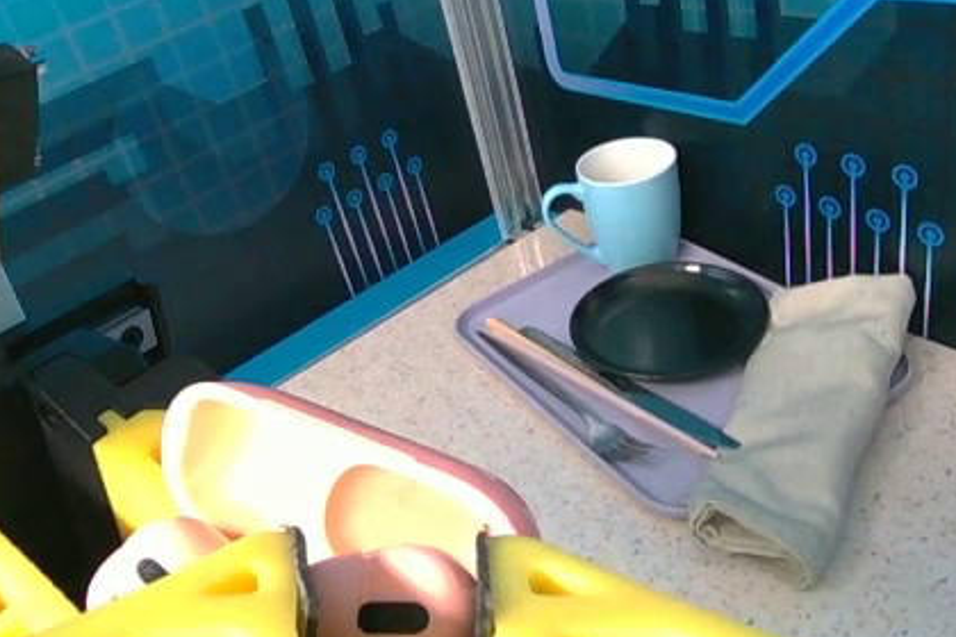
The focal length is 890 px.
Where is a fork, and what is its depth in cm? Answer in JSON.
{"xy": [574, 396], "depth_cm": 67.1}
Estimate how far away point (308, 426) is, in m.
0.115
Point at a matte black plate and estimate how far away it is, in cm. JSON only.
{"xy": [670, 319], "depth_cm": 71.0}
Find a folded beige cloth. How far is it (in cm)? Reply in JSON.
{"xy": [804, 406], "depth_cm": 57.2}
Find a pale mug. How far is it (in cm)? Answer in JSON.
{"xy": [627, 199], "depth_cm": 73.3}
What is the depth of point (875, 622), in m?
0.468
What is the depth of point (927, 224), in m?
0.596
